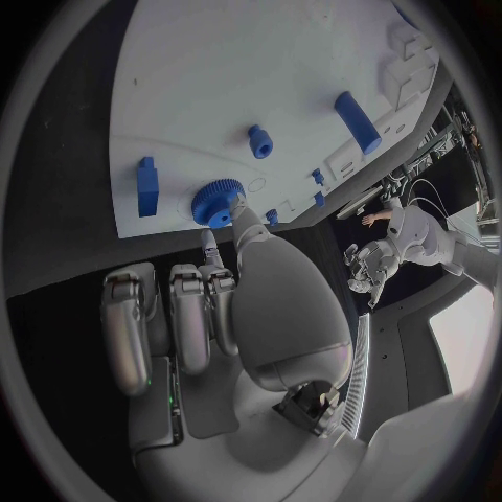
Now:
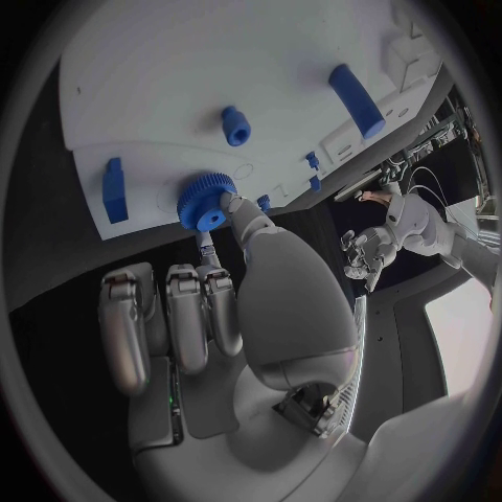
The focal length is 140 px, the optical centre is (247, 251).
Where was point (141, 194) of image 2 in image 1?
[165, 196]
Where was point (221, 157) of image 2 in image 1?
[239, 169]
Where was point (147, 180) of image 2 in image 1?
[173, 183]
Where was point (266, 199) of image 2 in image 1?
[274, 213]
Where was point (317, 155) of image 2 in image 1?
[322, 172]
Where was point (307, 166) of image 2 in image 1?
[313, 183]
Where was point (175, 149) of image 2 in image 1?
[203, 157]
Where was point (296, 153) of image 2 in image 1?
[304, 169]
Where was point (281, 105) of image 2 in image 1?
[295, 126]
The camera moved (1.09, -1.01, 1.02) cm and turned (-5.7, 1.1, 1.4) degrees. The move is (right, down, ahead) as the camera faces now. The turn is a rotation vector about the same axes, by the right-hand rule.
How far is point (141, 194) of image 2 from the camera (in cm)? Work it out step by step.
In image 1: (165, 196)
Lens distortion: too large to triangulate
Estimated depth ≈ 8.9 cm
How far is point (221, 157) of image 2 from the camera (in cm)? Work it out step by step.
In image 1: (239, 169)
Lens distortion: too large to triangulate
Estimated depth ≈ 10.5 cm
